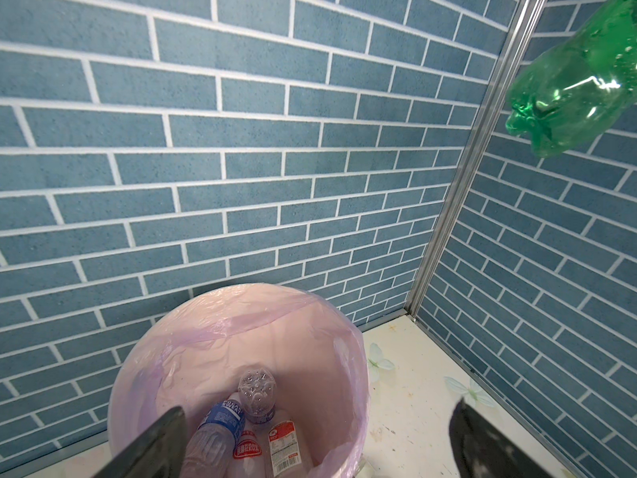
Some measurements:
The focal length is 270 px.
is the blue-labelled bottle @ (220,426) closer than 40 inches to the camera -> yes
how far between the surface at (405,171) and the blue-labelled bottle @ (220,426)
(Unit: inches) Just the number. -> 21.9
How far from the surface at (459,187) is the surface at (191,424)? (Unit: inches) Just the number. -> 29.0
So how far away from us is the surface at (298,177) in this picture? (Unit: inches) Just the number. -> 17.8
